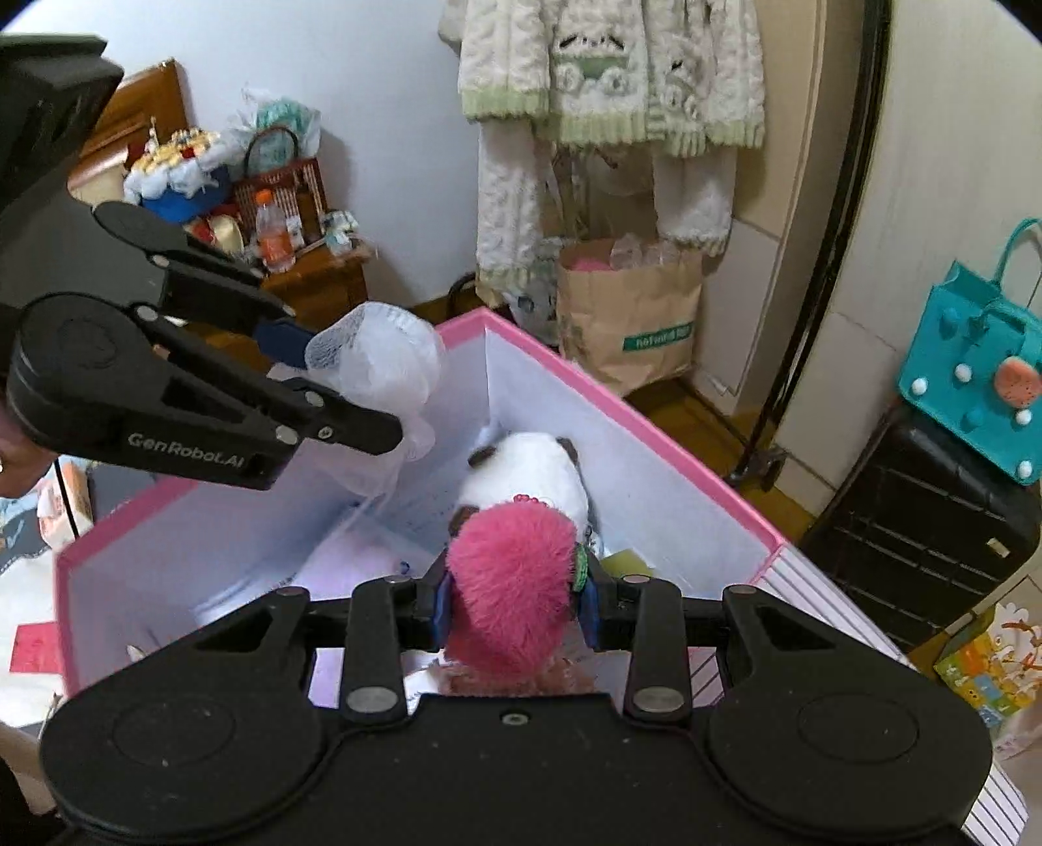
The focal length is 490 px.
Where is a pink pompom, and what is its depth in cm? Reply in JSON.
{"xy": [512, 556], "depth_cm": 11.4}
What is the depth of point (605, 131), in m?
0.64
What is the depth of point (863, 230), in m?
0.61
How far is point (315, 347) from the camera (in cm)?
16.7
